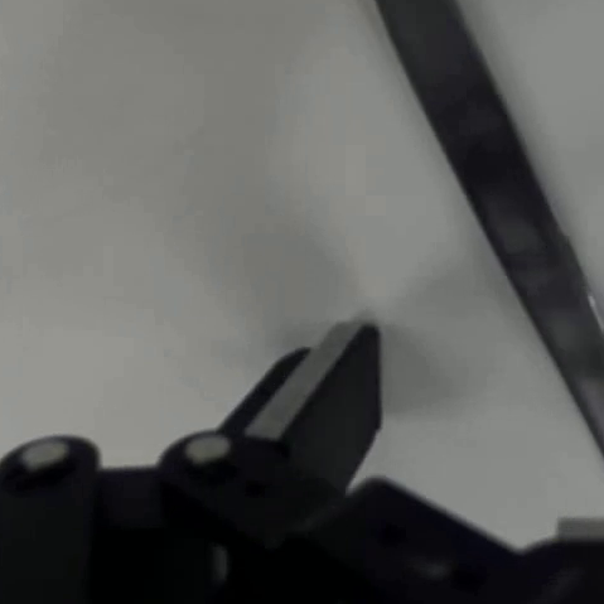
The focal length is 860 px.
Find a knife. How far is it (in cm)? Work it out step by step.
Location: (489, 163)
Edge pixels: (493, 252), (559, 221)
Span in the image = sqrt((559 - 493)^2 + (252 - 221)^2) = 73 px
Real span ≈ 1.1 cm
Depth = focal length * real span / span in the image = 860 * 1.1 / 73 = 13.0 cm
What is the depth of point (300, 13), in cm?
12.5
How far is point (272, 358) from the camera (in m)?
0.148
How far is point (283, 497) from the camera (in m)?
0.099
